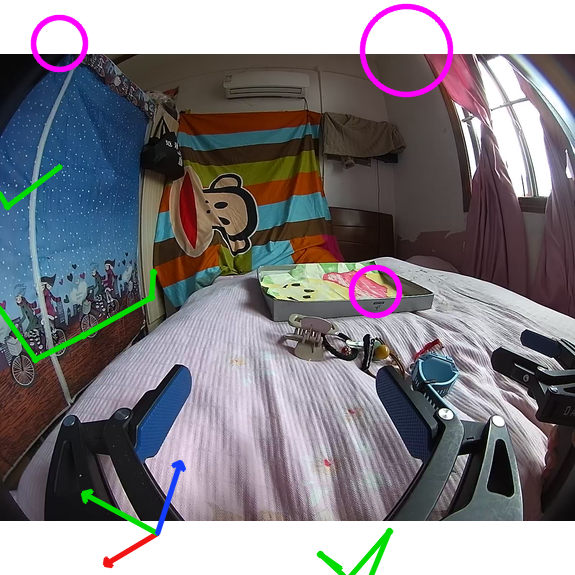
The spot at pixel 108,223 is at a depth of 69.3 centimeters.
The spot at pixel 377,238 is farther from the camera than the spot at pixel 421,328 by 147.5 centimeters.
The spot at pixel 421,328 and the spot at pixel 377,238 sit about 171.3 centimeters from each other.
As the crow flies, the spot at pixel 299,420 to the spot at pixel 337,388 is 5.0 centimeters.
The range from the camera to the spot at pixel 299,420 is 15.1 centimeters.
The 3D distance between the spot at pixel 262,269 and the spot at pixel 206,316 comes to 29.4 centimeters.
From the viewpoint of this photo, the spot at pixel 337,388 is 18.4 centimeters away.
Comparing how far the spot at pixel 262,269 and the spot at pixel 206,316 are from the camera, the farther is the spot at pixel 262,269.
